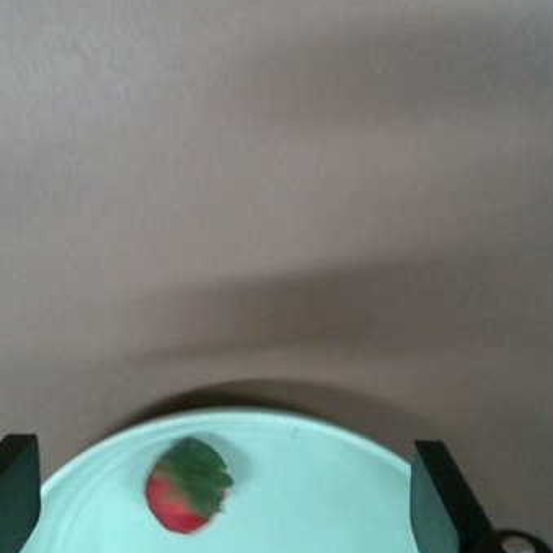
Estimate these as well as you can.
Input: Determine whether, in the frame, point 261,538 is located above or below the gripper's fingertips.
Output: Below
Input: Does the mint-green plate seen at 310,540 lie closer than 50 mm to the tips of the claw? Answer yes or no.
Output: No
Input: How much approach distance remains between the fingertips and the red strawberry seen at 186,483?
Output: Approx. 63 mm
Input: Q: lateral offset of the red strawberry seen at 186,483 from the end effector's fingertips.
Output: Left 19 mm
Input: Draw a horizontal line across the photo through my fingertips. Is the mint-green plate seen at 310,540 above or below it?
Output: Below
